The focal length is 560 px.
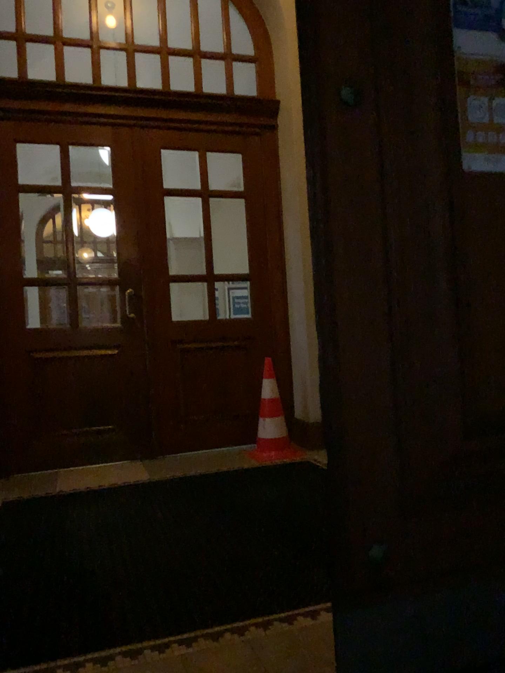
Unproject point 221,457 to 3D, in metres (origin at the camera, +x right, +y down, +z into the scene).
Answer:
(-0.23, 0.98, 4.27)

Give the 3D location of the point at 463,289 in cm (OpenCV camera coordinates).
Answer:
(53, -10, 139)

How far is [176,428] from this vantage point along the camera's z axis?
445cm

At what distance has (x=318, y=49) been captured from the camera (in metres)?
1.31

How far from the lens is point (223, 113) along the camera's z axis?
457 cm

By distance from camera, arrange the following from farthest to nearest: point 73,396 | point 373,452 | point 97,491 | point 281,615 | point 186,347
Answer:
point 186,347 → point 73,396 → point 97,491 → point 281,615 → point 373,452

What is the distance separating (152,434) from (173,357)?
621 mm

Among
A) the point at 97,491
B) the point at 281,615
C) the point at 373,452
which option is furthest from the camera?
the point at 97,491

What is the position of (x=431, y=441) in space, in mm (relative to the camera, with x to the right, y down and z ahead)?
(437, 274, 1354)

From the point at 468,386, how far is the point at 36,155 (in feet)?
12.6

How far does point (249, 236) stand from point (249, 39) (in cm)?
165

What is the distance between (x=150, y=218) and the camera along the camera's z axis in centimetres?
441

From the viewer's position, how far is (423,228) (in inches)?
54.4

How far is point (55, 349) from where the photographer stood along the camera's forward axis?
13.7 feet

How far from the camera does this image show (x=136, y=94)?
4379mm

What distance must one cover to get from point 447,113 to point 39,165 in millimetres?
3580

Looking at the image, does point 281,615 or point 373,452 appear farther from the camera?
point 281,615

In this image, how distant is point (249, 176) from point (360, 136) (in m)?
3.55

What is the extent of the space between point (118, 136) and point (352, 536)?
12.8 feet

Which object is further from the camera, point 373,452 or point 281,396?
point 281,396

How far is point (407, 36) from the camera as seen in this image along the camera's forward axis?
4.54 feet

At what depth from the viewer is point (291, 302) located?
4.61 metres

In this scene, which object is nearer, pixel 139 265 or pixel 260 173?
pixel 139 265
